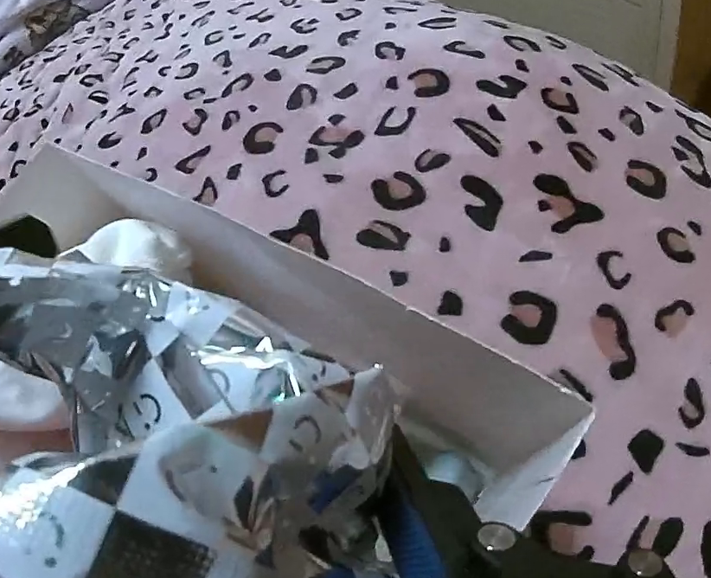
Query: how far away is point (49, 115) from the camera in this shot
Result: 57.8 cm
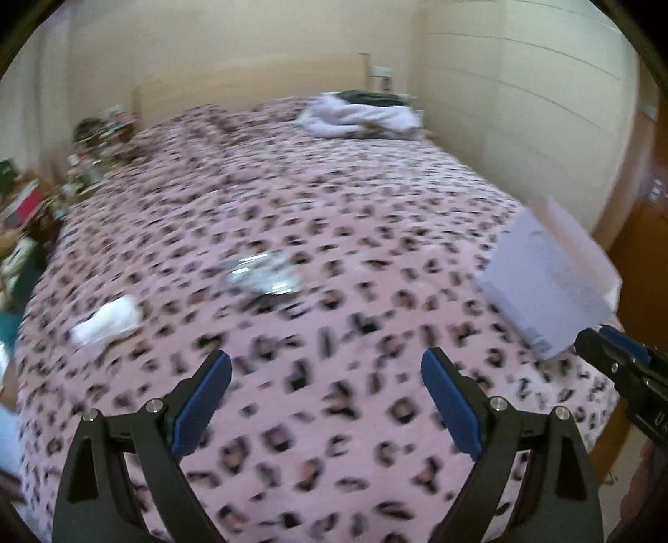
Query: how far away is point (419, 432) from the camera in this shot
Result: 24.9 cm
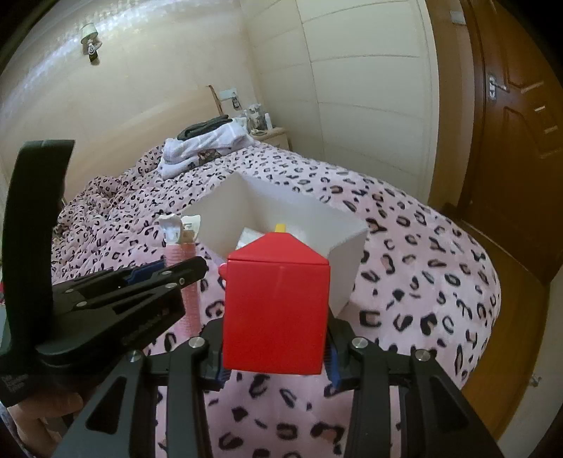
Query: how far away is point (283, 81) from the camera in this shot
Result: 134.5 cm
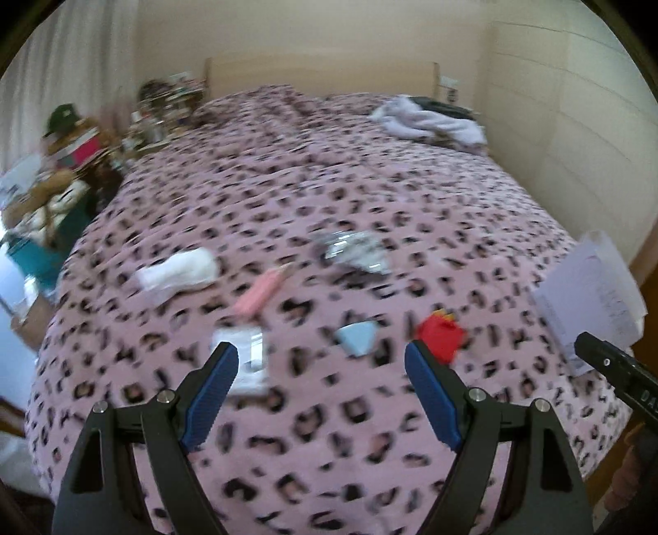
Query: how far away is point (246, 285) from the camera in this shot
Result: 36.9 cm
